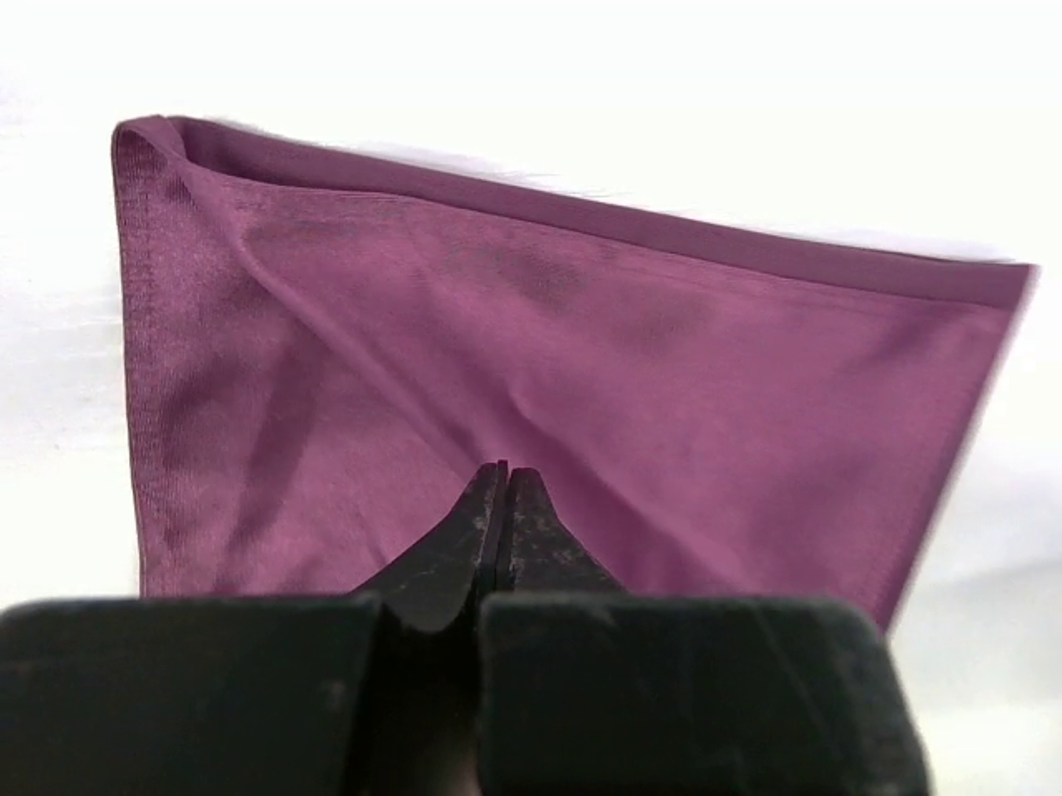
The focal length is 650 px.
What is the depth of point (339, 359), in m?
0.170
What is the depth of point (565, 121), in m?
0.163
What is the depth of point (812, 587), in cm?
23.2
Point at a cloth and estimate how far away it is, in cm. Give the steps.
Pixel: (739, 407)
Opposite edges: (126, 355), (982, 389)
Apparent size = √((982 - 126)² + (389 - 355)²) = 857 px
True size ≈ 25.8 cm
Distance = focal length · true size / apparent size = 650 · 25.8 / 857 = 19.6 cm
